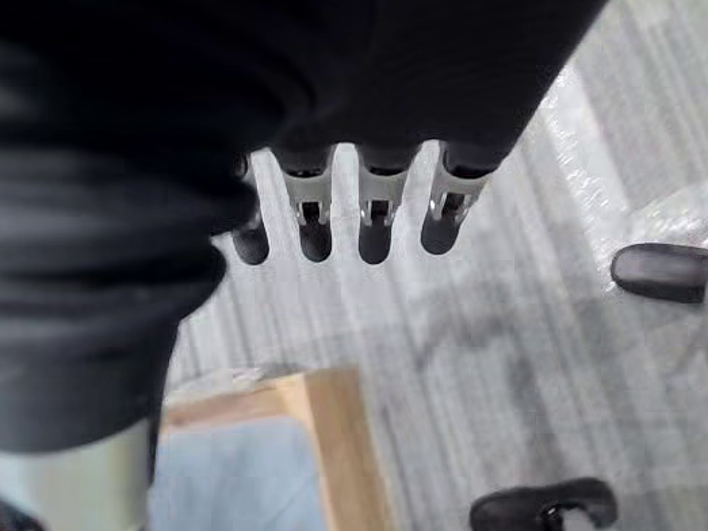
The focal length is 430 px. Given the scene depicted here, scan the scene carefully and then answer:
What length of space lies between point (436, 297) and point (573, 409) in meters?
0.241

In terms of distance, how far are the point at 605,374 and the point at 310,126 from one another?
2.094 ft

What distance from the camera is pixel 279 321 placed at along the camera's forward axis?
2.428 ft

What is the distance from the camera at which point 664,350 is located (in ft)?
1.891

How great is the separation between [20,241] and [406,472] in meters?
0.712

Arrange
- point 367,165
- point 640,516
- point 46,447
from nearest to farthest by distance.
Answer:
point 46,447 → point 367,165 → point 640,516

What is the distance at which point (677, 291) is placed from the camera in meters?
0.558

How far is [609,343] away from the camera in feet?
1.953

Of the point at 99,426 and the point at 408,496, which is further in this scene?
the point at 408,496

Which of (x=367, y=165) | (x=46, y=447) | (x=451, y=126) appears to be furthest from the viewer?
(x=367, y=165)

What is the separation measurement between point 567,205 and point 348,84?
615mm

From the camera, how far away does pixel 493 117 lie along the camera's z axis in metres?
0.093

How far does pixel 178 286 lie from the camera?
0.208 ft

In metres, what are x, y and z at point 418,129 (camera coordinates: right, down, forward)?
(0.014, -0.030, 0.098)

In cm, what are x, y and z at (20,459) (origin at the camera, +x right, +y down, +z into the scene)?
(-5.1, 2.9, 5.9)

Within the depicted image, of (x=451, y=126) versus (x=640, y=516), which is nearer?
(x=451, y=126)

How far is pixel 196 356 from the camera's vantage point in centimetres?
76.9

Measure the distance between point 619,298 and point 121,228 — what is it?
664mm

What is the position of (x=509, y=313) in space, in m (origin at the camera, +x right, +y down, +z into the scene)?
(0.224, 0.071, 0.633)

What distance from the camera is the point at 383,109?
89 millimetres

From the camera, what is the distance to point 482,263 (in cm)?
64.7

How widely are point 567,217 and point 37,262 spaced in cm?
65.8

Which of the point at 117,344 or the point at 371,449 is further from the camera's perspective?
the point at 371,449
